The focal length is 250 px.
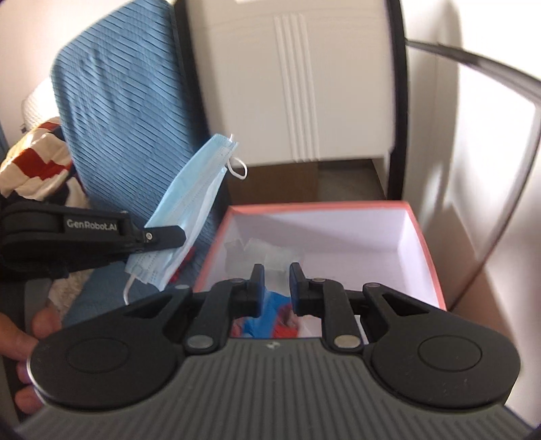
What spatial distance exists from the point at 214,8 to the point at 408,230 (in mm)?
453

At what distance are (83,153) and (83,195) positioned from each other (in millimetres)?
130

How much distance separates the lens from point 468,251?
343 millimetres

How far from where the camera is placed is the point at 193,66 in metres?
0.31

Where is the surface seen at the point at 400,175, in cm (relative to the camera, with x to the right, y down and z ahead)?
(20.1, -5.8, 36.7)

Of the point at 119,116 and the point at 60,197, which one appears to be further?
the point at 60,197

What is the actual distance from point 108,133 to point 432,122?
2.263 ft

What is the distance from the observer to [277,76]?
30.9cm

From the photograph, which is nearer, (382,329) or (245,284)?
(382,329)

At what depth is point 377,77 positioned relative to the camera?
0.942 feet

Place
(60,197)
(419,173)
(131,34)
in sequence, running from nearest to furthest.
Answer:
(131,34) < (60,197) < (419,173)

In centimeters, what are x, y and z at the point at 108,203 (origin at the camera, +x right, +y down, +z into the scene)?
(-38.4, -1.9, 48.6)

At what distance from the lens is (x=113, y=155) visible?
413 mm

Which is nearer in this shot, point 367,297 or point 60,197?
point 367,297

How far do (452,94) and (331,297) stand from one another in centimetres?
48.9

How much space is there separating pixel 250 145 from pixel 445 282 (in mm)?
469

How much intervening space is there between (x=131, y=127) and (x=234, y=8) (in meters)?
0.27

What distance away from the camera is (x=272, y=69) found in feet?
1.00

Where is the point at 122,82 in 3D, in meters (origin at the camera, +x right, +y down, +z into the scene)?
(-0.260, -0.220, 0.328)

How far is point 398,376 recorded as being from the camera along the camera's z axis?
0.136ft

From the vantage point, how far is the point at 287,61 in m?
0.29

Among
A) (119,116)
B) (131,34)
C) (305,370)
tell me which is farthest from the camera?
(119,116)

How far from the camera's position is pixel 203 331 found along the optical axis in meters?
0.06
